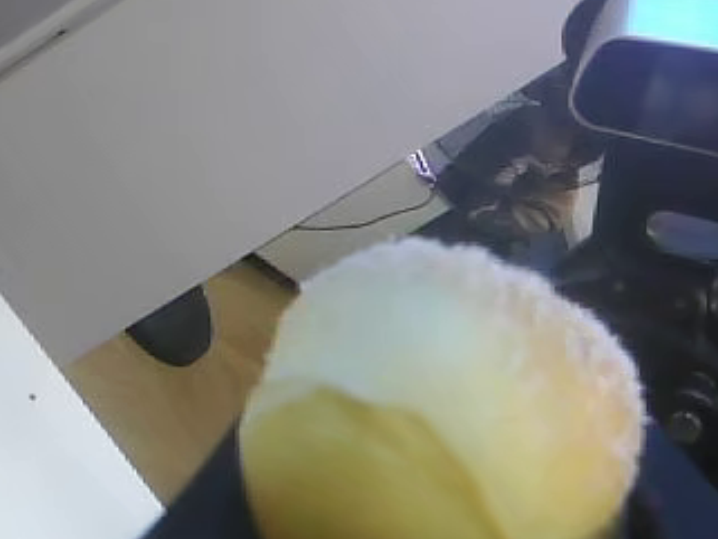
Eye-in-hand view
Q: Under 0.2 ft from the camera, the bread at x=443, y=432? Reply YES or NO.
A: NO
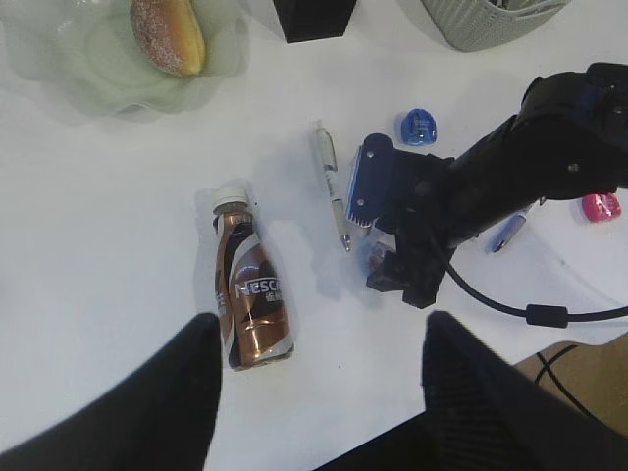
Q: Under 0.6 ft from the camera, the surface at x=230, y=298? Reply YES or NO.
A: NO
